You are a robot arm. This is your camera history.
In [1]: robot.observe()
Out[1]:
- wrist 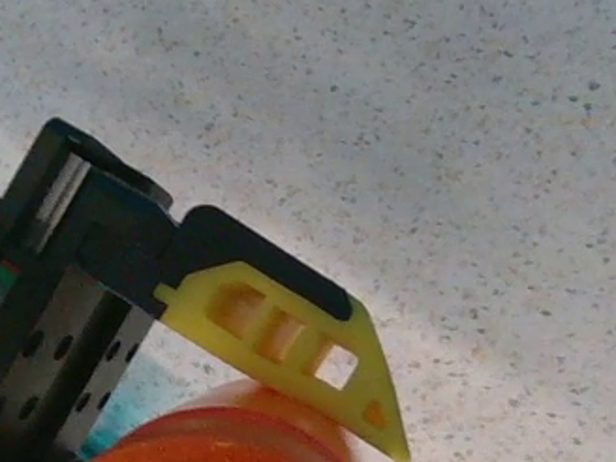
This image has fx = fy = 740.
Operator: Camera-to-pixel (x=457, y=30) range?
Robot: 34.4 centimeters.
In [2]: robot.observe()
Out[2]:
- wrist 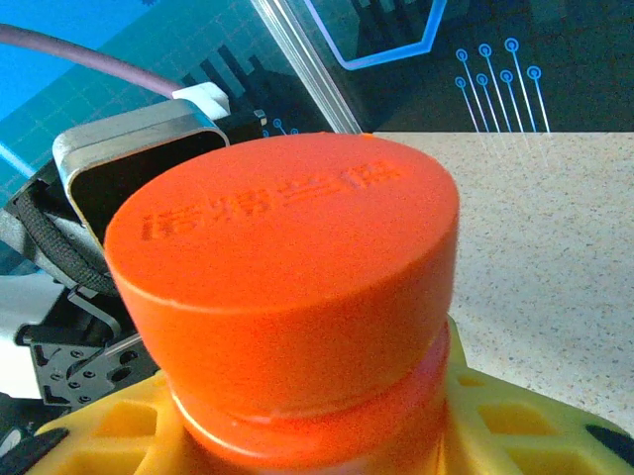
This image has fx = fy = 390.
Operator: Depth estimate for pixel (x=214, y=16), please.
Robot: 67.9 centimeters.
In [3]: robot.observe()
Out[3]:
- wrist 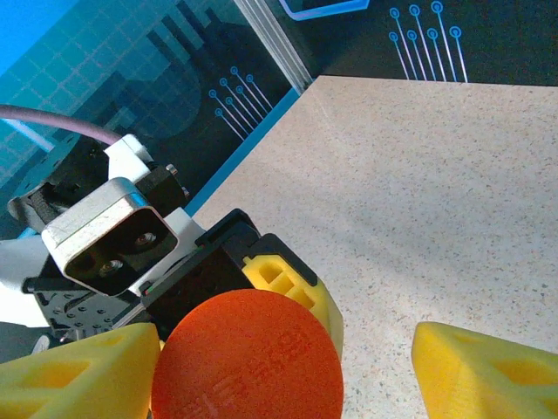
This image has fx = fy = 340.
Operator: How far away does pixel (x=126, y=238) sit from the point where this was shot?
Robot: 14.1 centimeters.
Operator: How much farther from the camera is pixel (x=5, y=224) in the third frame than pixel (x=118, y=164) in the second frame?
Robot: 55.0 centimeters.
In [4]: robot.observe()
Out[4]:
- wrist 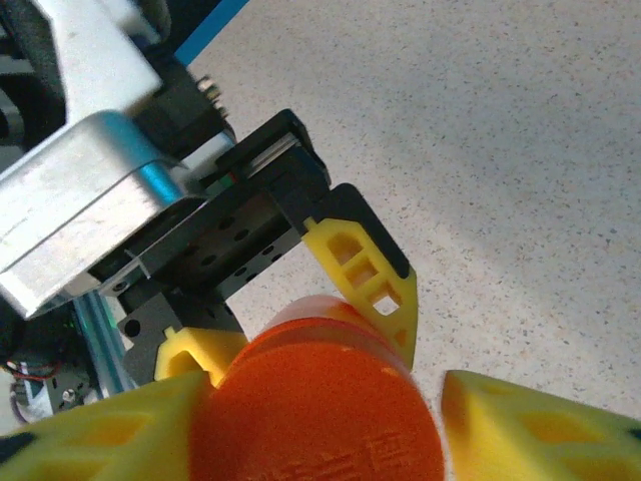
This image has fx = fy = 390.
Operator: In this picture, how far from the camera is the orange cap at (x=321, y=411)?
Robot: 7.2 centimeters.
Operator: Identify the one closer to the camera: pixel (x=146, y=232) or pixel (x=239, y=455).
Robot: Pixel (x=239, y=455).
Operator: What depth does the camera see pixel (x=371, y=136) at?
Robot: 43.3 centimeters.
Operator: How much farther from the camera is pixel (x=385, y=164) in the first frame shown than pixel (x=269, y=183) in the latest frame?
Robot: 20.3 centimeters.
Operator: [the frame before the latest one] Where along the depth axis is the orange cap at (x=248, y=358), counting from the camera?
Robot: 8.7 centimeters.
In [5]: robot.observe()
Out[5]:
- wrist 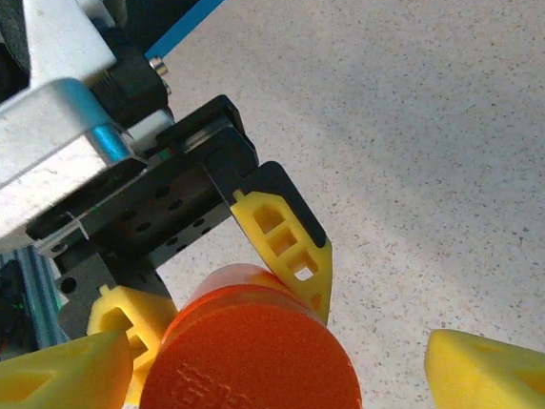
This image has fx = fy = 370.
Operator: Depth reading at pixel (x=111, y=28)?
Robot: 9.7 centimeters.
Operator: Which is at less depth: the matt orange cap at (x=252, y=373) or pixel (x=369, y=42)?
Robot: The matt orange cap at (x=252, y=373).
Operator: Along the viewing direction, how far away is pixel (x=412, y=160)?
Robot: 38.1 centimeters.
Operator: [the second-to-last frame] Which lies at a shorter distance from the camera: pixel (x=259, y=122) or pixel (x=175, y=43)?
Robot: Pixel (x=259, y=122).
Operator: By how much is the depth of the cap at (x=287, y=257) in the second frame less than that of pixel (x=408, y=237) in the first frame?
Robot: 28.2 centimeters.
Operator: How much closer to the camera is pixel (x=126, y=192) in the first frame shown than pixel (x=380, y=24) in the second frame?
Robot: 44.0 centimeters.
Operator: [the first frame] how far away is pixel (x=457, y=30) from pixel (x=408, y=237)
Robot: 9.4 centimeters.
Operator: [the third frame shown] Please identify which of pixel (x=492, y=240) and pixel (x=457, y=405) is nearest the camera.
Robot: Pixel (x=457, y=405).
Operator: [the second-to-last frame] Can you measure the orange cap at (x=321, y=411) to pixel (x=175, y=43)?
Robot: 75.4 centimeters.
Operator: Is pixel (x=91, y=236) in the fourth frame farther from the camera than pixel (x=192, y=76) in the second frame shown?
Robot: No.
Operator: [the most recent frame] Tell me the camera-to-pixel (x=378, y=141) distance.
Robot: 40.7 centimeters.
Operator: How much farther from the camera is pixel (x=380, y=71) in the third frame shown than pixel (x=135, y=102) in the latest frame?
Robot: 55.4 centimeters.
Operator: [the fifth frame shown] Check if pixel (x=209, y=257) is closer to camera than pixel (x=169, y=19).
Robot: Yes.
